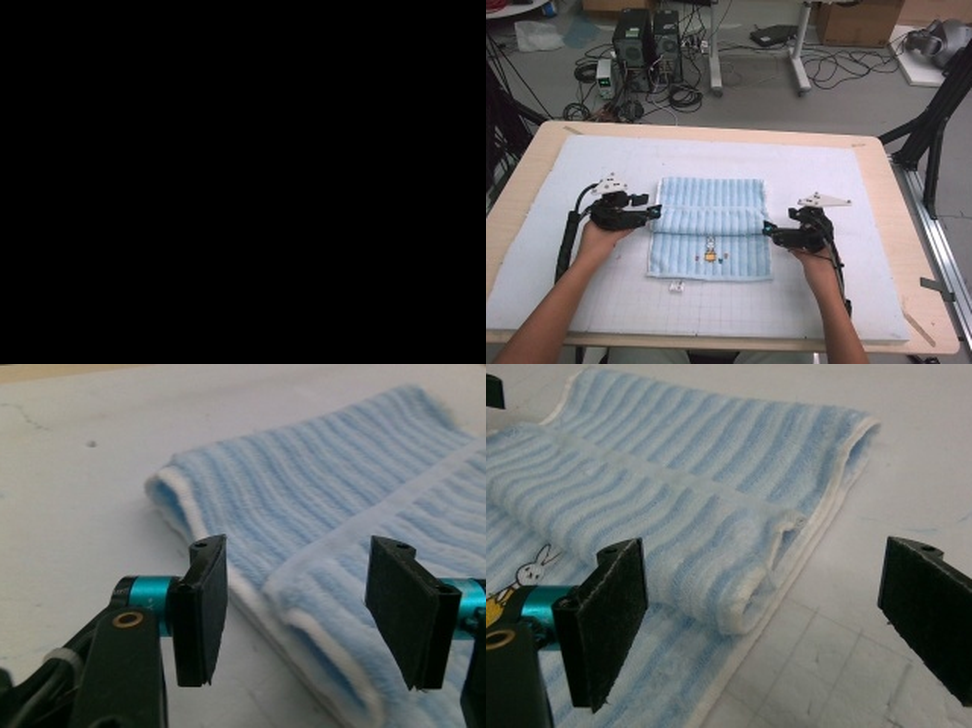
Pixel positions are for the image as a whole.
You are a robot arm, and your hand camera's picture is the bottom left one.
Input: which is nearer, the folded hem at x=309, y=614 or pixel x=354, y=433
Answer in a sentence.
Output: Of the folded hem at x=309, y=614 and pixel x=354, y=433, the shallower in depth is the folded hem at x=309, y=614.
Input: does pixel x=120, y=385 exceed 50 centimeters in distance from the camera
True or false?
Output: False
Input: Say which is nearer to the lens: pixel x=83, y=614 or pixel x=430, y=686. Answer in a sentence.
Output: Between pixel x=83, y=614 and pixel x=430, y=686, the one closer to the camera is pixel x=430, y=686.
Input: When you look at this picture and think about how far things are from the camera, which would you say is nearer, pixel x=289, y=596 or pixel x=454, y=559? Answer in a sentence.
Output: Looking at pixel x=289, y=596 and pixel x=454, y=559, the camera sits closer to pixel x=289, y=596.
Input: I want to know how far pixel x=298, y=433 is from the camera. Use centimetres. Tell me briefly.
Output: In camera coordinates, pixel x=298, y=433 has a depth of 21.8 centimeters.
Input: Length of the straight line joining the folded hem at x=309, y=614 and pixel x=289, y=596 (centimetres)? Answer in a sentence.
Output: The distance separating the folded hem at x=309, y=614 and pixel x=289, y=596 is roughly 1.1 centimeters.
